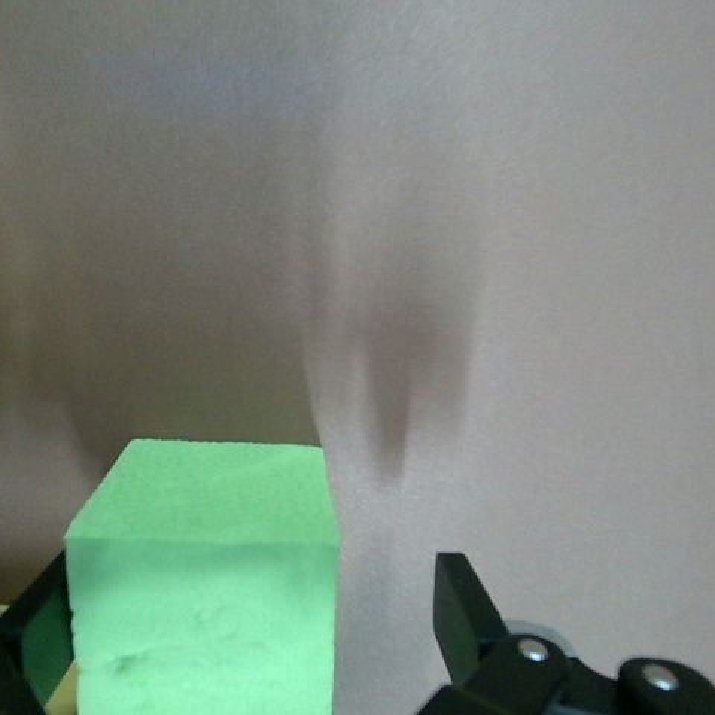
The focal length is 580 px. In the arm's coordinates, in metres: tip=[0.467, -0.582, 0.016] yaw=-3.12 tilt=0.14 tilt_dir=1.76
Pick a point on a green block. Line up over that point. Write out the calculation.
Green block: at (203, 583)
Where the gripper would land: (266, 582)
Error right in the picture ≈ -0.010 m
Error up in the picture ≈ 0.024 m
Picture right, in the arm's axes = (cos(yaw), sin(yaw)) = (cos(-3.12), sin(-3.12)) = (-1.000, -0.022)
Picture up, in the arm's axes = (-sin(yaw), cos(yaw)) = (0.022, -1.000)
Move = error right · picture right + error up · picture up = -0.010 · (-1.000, -0.022) + 0.024 · (0.022, -1.000) = (0.011, -0.024) m
Target = tip + move = (0.467, -0.582) + (0.011, -0.024) = (0.478, -0.606) m
Distance to move = √(0.011² + (-0.024)²) = 0.026 m
Lined up before moving (within 0.02 m)? 0.026 ≥ 0.02, so no
